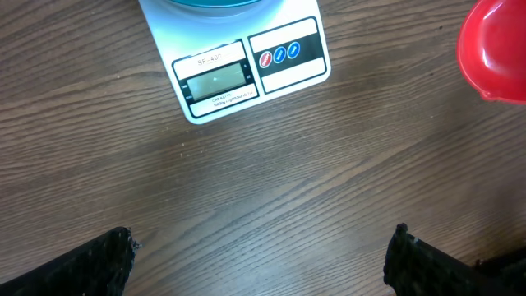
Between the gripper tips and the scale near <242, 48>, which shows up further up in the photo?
The scale near <242, 48>.
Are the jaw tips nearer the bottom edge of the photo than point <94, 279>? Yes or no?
No.
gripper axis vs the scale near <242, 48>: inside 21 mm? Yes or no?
No
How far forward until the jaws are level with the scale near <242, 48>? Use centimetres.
Approximately 18.9 cm.
